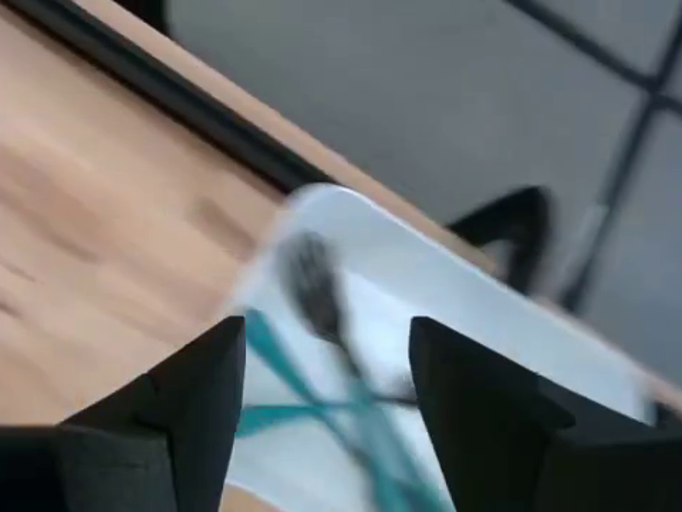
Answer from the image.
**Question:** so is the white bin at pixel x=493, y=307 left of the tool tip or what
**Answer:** Nope

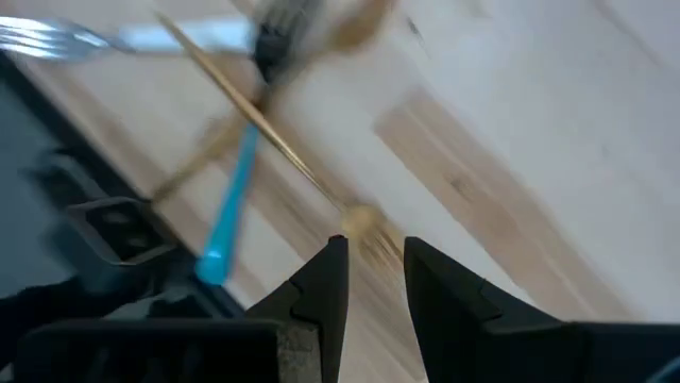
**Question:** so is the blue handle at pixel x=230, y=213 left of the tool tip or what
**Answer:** Yep

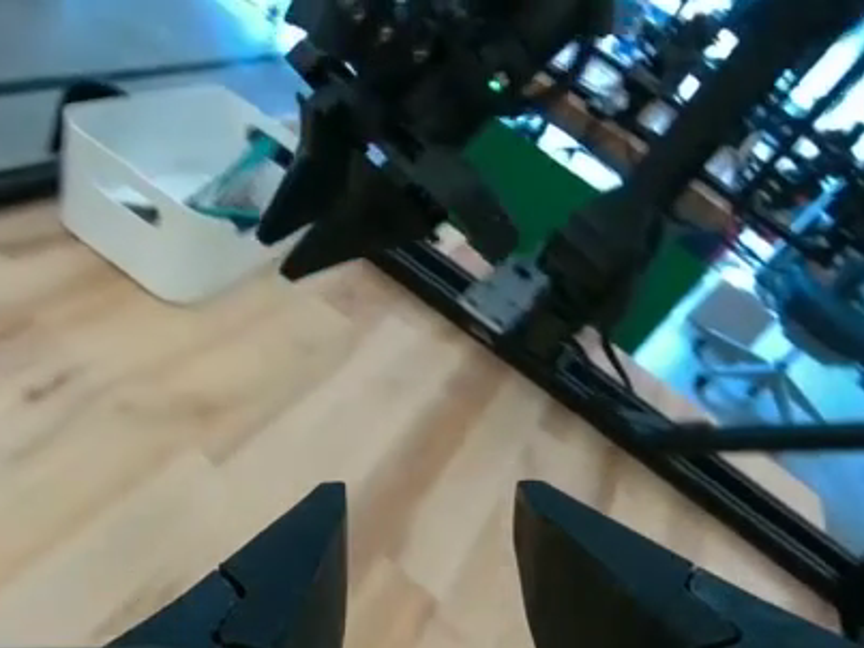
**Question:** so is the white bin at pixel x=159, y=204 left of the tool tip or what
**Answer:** Yep

